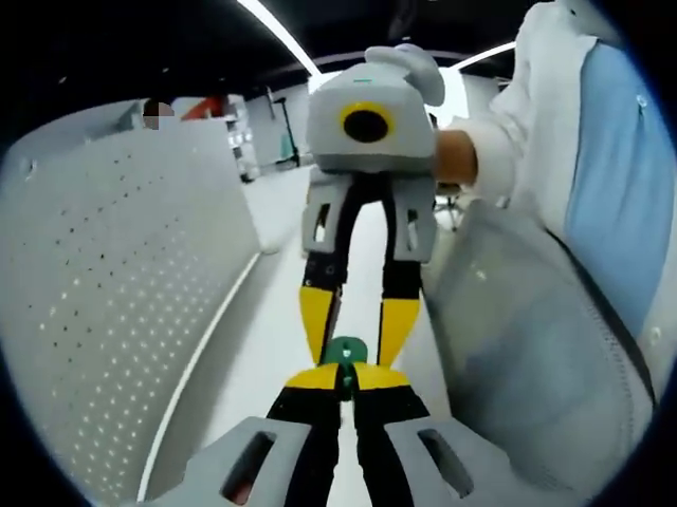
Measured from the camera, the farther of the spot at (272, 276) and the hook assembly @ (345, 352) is the spot at (272, 276).
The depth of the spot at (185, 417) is 20 centimeters.
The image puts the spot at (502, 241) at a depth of 21 centimeters.
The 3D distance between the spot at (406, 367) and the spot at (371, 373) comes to 19 centimeters.
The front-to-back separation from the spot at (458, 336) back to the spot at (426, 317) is 6 centimeters.
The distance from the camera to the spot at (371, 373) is 9 centimeters.
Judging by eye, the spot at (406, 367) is 25 centimeters from the camera.
